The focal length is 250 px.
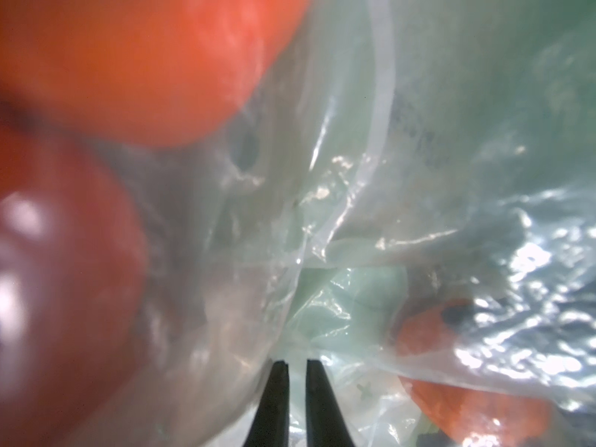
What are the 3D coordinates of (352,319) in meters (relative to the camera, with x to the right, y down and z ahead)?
(0.031, 0.052, 0.142)

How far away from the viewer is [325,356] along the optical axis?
5.61 inches

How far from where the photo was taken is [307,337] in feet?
0.450

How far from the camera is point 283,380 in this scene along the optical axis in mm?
81

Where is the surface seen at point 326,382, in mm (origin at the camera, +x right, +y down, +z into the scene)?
(9, 48, 81)

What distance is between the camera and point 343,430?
6.3 centimetres

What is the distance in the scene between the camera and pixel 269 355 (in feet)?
0.442

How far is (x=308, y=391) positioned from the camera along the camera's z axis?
0.252ft

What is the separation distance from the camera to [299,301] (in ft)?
0.445

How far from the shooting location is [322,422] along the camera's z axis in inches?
2.55

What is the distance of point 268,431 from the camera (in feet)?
0.204
